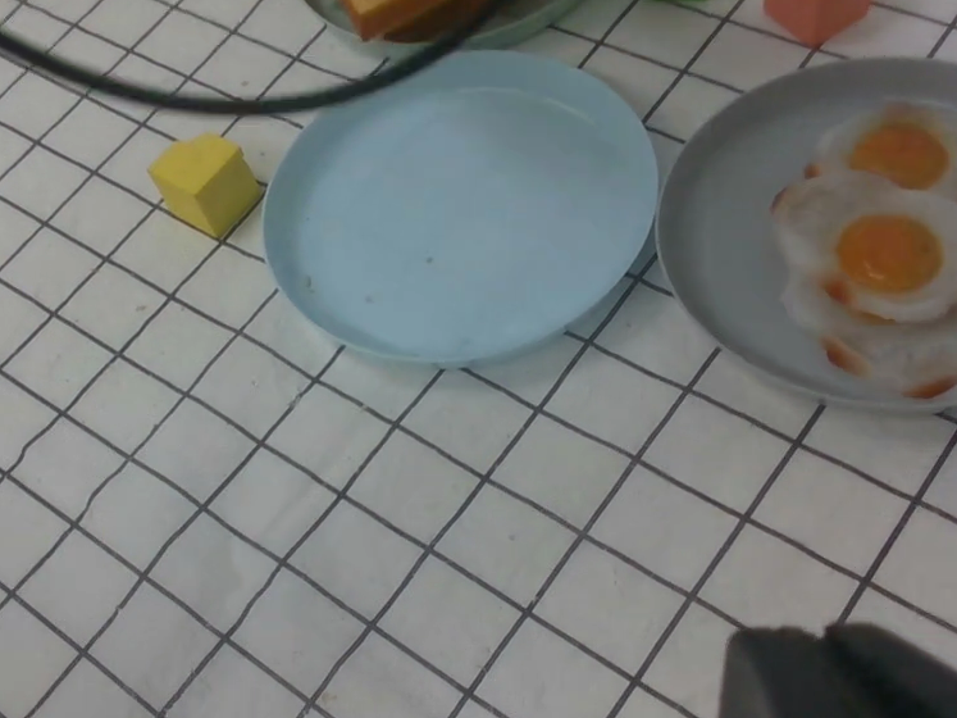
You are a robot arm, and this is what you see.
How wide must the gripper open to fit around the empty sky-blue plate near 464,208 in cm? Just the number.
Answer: 18.4
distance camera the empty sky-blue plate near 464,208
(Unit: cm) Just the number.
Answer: 55.9
